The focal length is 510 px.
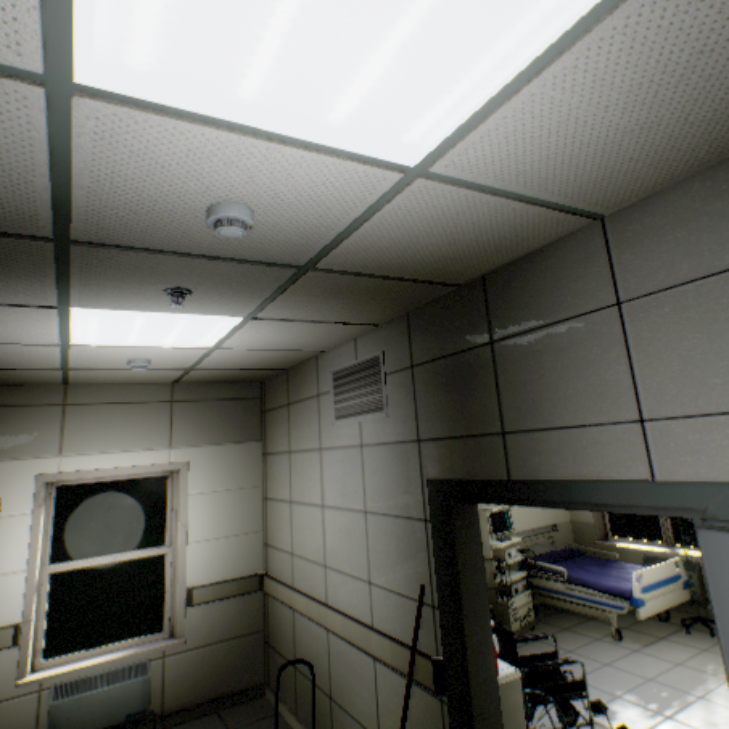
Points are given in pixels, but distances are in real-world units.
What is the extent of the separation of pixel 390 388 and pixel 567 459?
1618 mm

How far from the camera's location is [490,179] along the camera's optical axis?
173cm

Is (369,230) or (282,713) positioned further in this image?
(282,713)

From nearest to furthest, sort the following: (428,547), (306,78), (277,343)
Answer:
1. (306,78)
2. (428,547)
3. (277,343)

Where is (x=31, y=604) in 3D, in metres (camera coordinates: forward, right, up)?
(5.20, -2.96, -2.11)

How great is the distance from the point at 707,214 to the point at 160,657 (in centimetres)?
606

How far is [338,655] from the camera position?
4.45 meters

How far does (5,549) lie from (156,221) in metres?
4.61

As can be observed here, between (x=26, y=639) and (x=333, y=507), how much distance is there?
3.02 meters

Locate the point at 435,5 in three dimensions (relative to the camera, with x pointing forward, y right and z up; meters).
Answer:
(0.99, 0.15, 0.75)

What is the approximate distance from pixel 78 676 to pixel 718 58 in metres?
6.48

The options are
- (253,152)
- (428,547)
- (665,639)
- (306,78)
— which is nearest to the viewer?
(306,78)

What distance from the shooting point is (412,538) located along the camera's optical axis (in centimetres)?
350

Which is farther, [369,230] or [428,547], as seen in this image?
[428,547]

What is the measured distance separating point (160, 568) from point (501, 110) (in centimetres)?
585

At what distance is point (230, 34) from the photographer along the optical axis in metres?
1.06

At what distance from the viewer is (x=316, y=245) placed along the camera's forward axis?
7.39 feet

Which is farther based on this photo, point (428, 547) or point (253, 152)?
point (428, 547)

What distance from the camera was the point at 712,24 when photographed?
3.45 feet

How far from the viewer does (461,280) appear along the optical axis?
2.89 m

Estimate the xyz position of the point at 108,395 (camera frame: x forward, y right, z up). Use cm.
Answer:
(573, -266, -28)

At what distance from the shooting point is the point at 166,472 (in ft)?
19.8

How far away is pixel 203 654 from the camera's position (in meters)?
5.79
